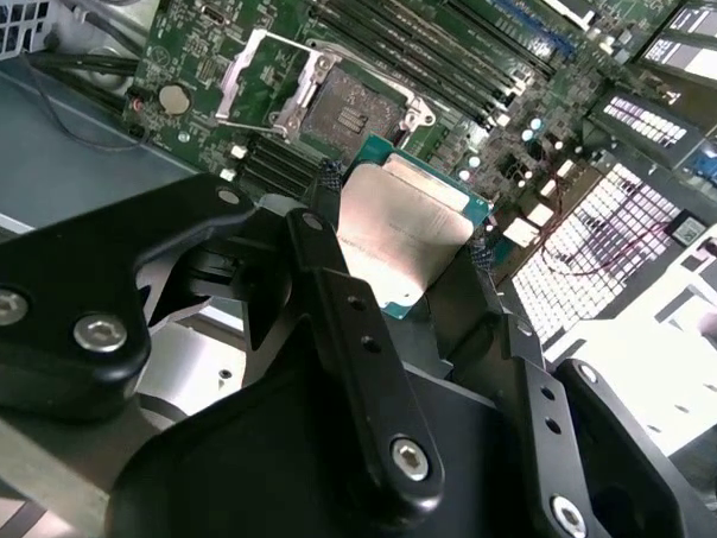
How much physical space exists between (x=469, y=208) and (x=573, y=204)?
0.23m

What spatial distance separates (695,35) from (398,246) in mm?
264

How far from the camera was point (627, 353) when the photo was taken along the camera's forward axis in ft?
1.59

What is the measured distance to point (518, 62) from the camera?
313 mm

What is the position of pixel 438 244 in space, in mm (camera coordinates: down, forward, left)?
(-8, 147, -25)

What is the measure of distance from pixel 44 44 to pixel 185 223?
0.32 m

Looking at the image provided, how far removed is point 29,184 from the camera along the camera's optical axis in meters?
0.25

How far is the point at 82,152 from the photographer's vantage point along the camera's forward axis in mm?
293

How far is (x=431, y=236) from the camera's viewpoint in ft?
0.48

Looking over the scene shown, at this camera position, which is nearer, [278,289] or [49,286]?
[49,286]

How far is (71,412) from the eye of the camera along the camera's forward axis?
6.1 cm

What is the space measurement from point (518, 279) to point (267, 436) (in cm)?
32.0

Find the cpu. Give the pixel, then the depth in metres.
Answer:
(400, 230), 0.144 metres

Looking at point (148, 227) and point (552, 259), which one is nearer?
point (148, 227)

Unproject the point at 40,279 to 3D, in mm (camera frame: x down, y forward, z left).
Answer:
(2, 66, 45)

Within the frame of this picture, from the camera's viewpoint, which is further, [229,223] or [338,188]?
[338,188]

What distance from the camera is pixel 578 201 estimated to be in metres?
0.33

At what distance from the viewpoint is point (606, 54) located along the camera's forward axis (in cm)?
24.8
